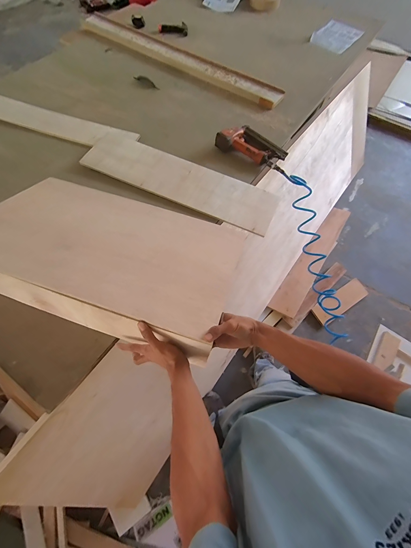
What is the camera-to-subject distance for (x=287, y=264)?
1.453 m

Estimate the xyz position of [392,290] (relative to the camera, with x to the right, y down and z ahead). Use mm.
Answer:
(1120, 101, 1483)

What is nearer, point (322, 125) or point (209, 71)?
point (209, 71)

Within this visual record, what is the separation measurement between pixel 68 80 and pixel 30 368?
1.170 meters

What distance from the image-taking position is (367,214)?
5.573 feet

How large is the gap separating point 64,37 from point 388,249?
212.7cm

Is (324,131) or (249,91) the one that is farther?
(324,131)

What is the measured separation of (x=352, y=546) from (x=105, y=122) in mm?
1268

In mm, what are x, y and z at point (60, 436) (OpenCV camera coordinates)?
(-415, 465, 707)

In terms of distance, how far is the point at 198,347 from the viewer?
0.521 m

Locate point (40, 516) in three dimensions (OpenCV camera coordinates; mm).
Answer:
(-613, 898, 916)

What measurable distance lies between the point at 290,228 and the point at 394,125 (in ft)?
4.967

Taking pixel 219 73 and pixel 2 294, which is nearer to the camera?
pixel 2 294

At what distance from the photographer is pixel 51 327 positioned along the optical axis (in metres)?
0.630

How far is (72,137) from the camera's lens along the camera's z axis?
2.981 ft

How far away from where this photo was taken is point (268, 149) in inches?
35.68

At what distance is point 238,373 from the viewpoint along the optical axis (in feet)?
4.149

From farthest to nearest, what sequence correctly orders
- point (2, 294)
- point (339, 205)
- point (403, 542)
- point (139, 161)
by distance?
point (339, 205) > point (139, 161) > point (2, 294) > point (403, 542)

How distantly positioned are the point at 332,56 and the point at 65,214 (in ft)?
5.119

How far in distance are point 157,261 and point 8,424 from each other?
1.048 metres

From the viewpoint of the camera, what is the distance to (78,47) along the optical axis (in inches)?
45.84

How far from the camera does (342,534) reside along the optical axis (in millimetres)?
197

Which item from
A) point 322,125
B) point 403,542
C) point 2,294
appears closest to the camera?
point 403,542
